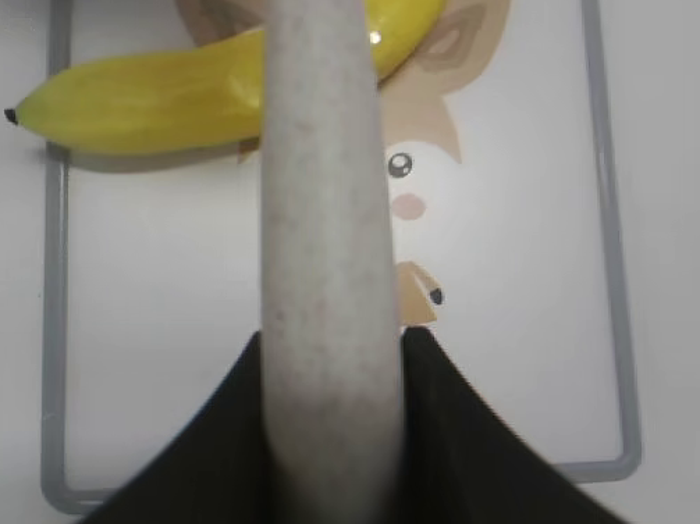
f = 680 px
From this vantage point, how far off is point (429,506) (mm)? about 87mm
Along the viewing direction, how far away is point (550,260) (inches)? about 10.6in
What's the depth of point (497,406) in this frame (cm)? about 26.1cm
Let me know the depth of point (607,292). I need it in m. about 0.270m
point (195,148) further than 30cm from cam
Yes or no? no
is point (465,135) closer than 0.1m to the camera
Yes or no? no
